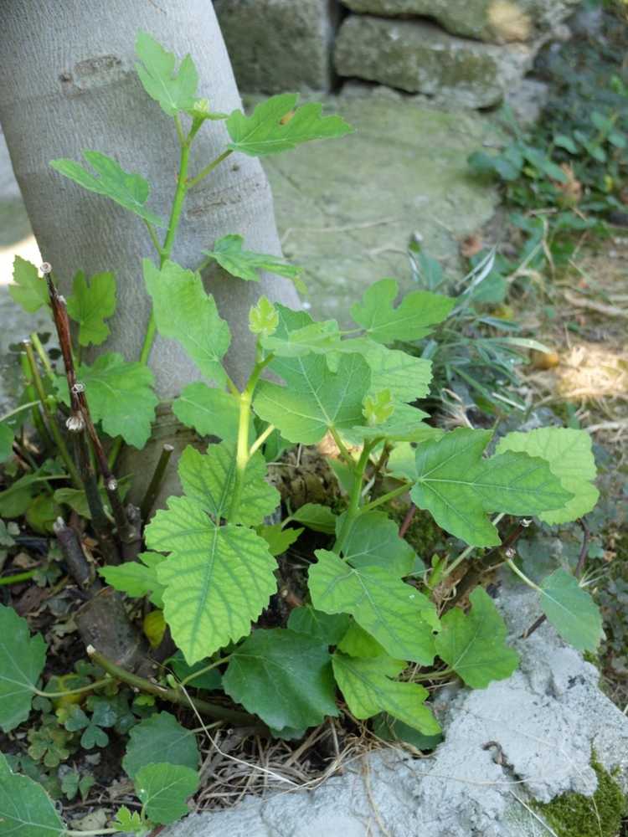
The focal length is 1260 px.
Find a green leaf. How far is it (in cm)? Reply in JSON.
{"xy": [208, 577], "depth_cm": 98.8}
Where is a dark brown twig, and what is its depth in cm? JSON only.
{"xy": [576, 572], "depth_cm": 128.5}
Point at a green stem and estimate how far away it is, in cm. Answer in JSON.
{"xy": [172, 694], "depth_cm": 112.6}
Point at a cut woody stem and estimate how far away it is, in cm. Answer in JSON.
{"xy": [84, 412], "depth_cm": 109.8}
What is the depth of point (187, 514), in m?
1.015
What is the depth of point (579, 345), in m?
1.750
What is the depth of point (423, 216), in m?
1.911
